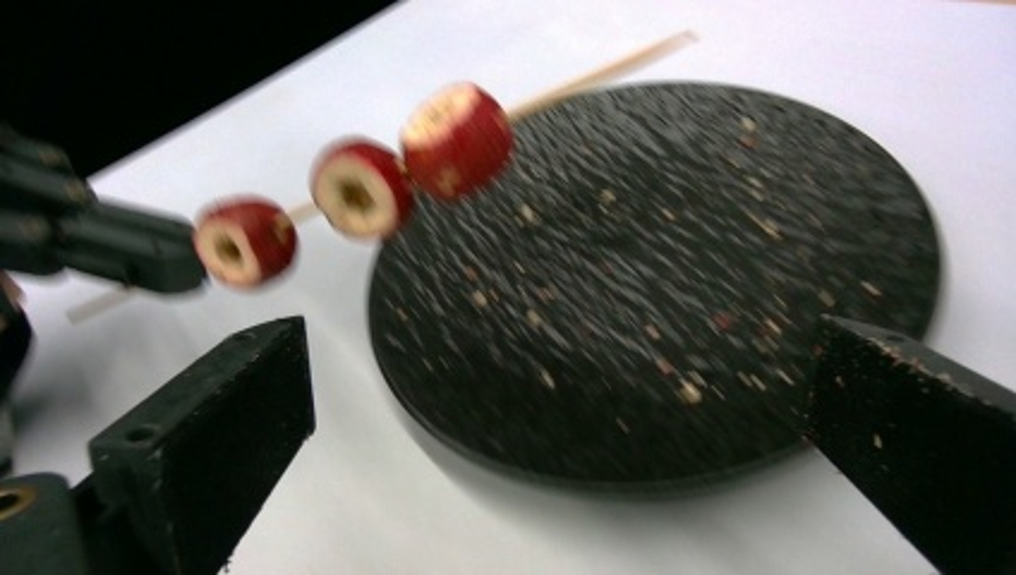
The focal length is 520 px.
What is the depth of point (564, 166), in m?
0.254
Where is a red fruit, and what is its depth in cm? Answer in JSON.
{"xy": [245, 231], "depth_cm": 16.1}
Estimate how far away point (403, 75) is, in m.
0.404
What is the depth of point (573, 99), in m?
0.271
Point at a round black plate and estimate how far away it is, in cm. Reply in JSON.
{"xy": [602, 298], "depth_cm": 20.1}
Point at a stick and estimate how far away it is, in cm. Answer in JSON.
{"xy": [686, 39], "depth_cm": 32.7}
